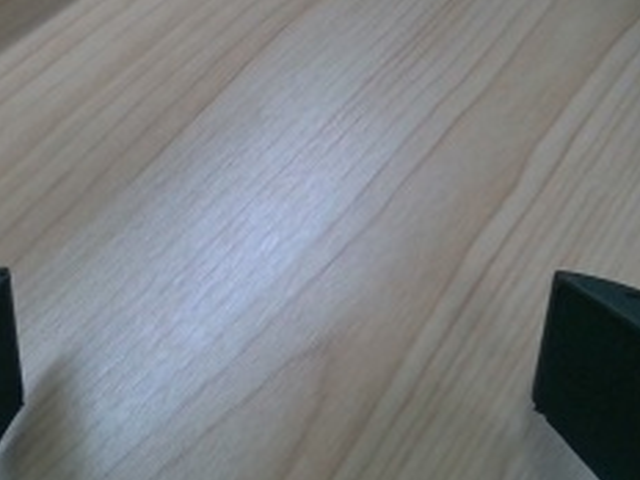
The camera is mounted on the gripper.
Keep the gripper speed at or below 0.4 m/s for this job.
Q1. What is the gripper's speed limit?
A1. The gripper's speed limit is 0.4 m/s.

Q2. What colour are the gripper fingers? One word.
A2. Black

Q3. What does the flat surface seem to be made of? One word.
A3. Wood

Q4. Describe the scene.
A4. The camera looks down at a light surface with grain lines running diagonally across it. A soft patch of light reflects off the middle, and parts of two dark gripper fingers show at the left and right edges. No objects are resting on the visible part of the surface.

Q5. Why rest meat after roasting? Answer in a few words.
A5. To help it keep its juices

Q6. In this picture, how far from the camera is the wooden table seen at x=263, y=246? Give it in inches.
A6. Around 4.8in

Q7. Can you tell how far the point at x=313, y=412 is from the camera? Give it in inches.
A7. Around 4.2in

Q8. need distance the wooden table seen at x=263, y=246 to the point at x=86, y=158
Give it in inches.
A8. Around 1.8in

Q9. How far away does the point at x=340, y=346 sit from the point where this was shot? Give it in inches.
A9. Around 4.4in

